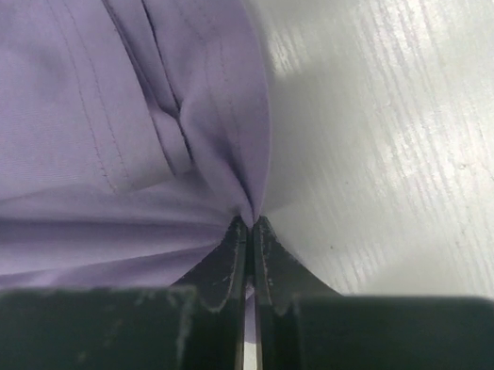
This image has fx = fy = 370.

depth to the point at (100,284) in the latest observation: 0.169 m
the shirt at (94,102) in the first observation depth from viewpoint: 0.138 m
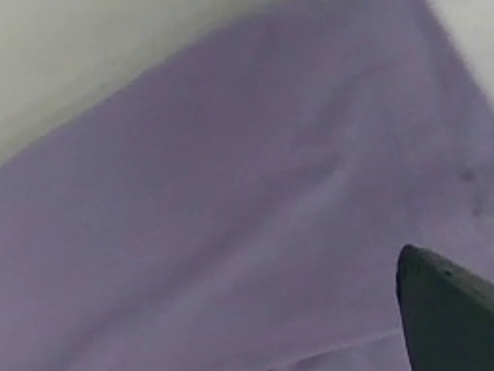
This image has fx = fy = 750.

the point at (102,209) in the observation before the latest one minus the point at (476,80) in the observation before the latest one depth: 0.037 m
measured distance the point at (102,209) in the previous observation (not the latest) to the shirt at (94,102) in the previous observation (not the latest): 0.045 m
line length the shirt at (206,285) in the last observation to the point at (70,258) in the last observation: 0.054 m
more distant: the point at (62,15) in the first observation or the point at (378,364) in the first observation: the point at (62,15) in the first observation
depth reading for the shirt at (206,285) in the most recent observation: 0.284 m
